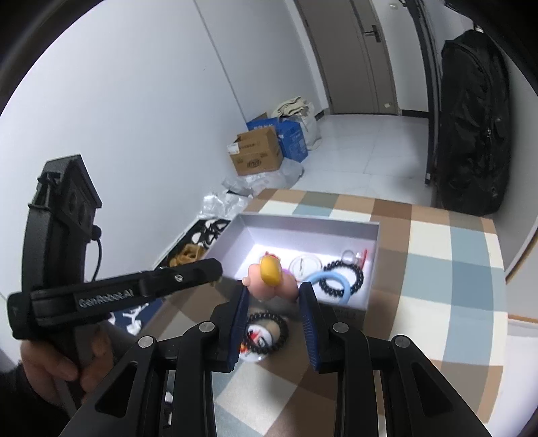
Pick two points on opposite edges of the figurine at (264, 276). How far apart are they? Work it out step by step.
Actual span ≈ 2.5 cm
Edges: (254, 264), (284, 298)
Apparent span = √((284 - 254)² + (298 - 264)²) = 45 px
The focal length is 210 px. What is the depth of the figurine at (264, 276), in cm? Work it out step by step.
Distance from the camera = focal length · actual span / apparent span = 210 · 2.5 / 45 = 11.7 cm
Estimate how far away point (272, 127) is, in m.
1.109
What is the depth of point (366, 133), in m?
1.528
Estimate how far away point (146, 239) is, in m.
0.890
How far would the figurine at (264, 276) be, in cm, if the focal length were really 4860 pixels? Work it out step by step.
Distance from the camera = focal length · actual span / apparent span = 4860 · 2.5 / 45 = 270.0 cm
